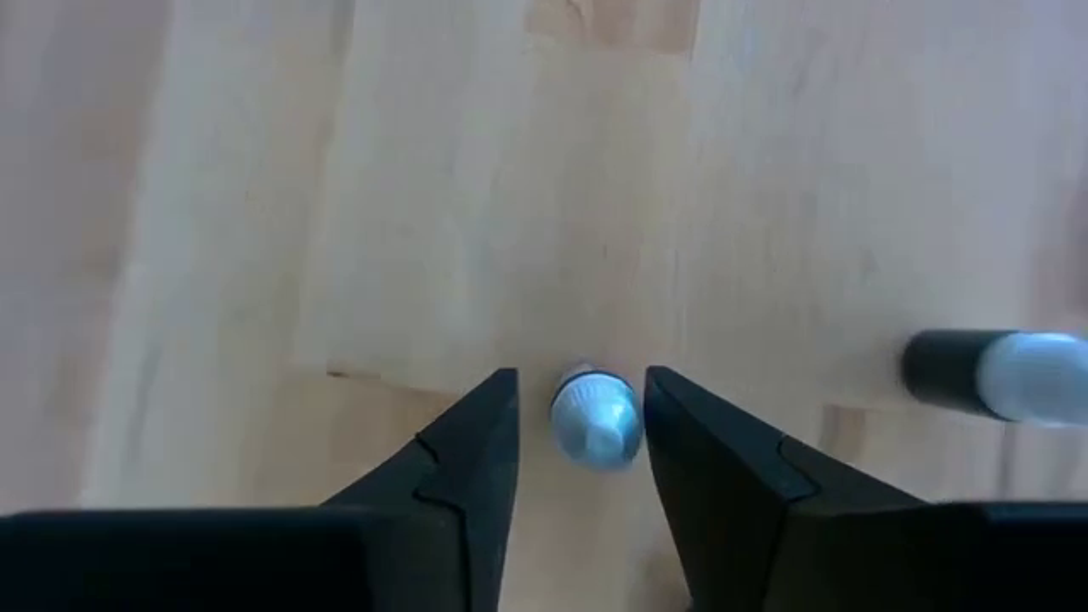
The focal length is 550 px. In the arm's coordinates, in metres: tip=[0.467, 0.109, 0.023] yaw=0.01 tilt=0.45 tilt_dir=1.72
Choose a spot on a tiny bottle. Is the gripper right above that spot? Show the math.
Tiny bottle: at (597, 415)
Spot straight below the gripper: (592, 397)
Error right in the picture ≈ 0.001 m
Error up in the picture ≈ -0.003 m
Picture right, in the arm's axes = (cos(yaw), sin(yaw)) = (cos(0.01), sin(0.01)) = (1.000, 0.010)
Picture up, in the arm's axes = (-sin(yaw), cos(yaw)) = (-0.010, 1.000)
Move = error right * picture right + error up * picture up = 0.001 * (1.000, 0.010) + (-0.003) * (-0.010, 1.000) = (0.001, -0.003) m
New position = tip + move = (0.467, 0.109) + (0.001, -0.003) = (0.468, 0.106) m
Length of the move = sqrt(0.001^2 + (-0.003)^2) = 0.003 m
Lined up (within 0.02 m)? 0.003 < 0.02, so yes
